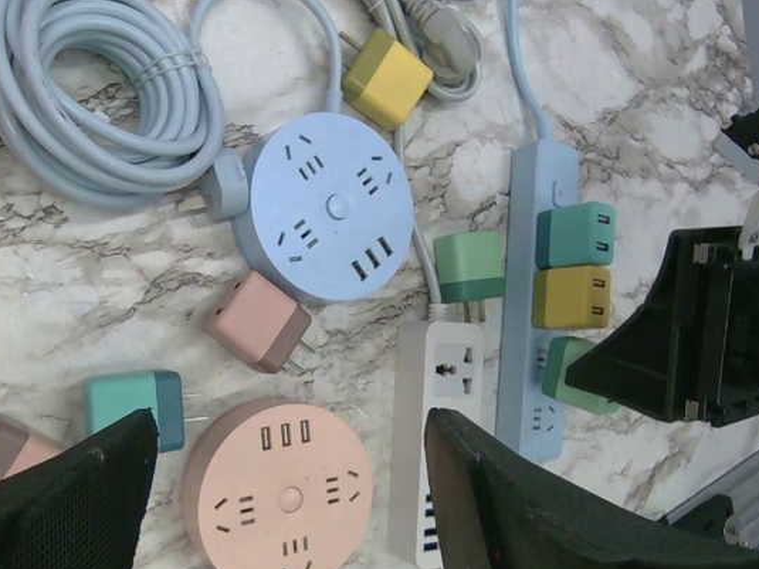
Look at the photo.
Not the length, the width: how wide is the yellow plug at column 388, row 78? Approximately 4.5 cm.
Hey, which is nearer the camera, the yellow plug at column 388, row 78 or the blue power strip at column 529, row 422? The yellow plug is in front.
